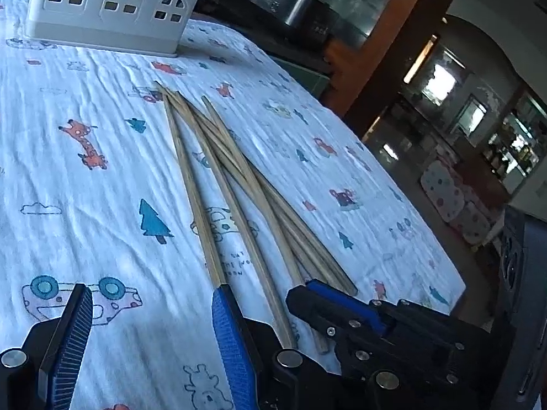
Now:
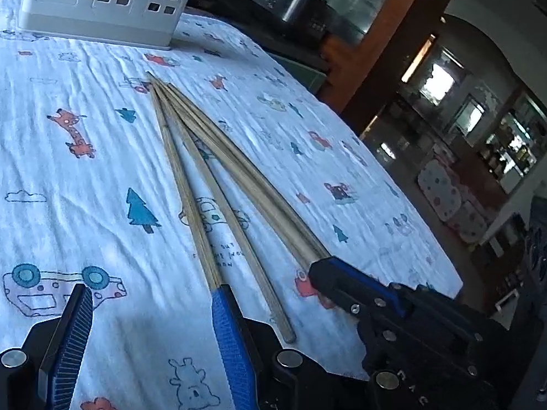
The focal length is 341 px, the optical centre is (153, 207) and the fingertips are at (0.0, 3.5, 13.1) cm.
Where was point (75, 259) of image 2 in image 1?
[92, 270]
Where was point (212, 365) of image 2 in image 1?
[219, 368]
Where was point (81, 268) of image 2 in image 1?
[98, 279]
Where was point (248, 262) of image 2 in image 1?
[256, 270]
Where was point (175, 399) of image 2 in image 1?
[190, 405]
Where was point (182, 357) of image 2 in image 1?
[197, 363]
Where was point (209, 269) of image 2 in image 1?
[217, 277]
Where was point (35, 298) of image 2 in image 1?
[54, 309]
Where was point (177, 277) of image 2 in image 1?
[190, 286]
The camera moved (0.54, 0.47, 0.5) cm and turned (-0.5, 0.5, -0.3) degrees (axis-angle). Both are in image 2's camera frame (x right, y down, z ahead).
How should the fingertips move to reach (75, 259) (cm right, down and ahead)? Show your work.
Match in image 1: (92, 270)
Lens distortion: small
Corrected for the turn = (92, 270) rotated by (0.5, -0.5, 0.3) degrees = (89, 267)
Parallax in x = 89 - 75 = 14 px
Pixels from centre = 89 - 153 = -64 px
Depth = (focal length * move right - pixels from centre * move ahead) / parallax = (341 * 0.54 - (-64) * 0.5) / 14 = (184.14 - (-32)) / 14 = 216.14 / 14 = 15.4 cm
Right of the camera = (x - centre x) * depth / focal length = (75 - 153) * 15.4 / 341 = -3.5 cm
Down from the camera = (y - centre y) * depth / focal length = (259 - 207) * 15.4 / 341 = 2.3 cm
Offset = (right, down, depth) - fingertips = (-3.5, 2.3, 15.4) - (0.0, 3.5, 13.1) = (-3.5, -1.2, 2.3) cm
Between the fingers? no
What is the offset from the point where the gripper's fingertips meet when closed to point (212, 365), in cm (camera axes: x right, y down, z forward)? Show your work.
Match in image 1: (219, 368)
Lens distortion: too large to triangulate
Depth by eye ~ 14.4 cm
Right of the camera ~ 2.7 cm
Down from the camera ~ 7.3 cm
Offset = (right, down, depth) - fingertips = (2.7, 7.3, 14.4) - (0.0, 3.5, 13.1) = (2.7, 3.8, 1.3) cm
Between the fingers? no
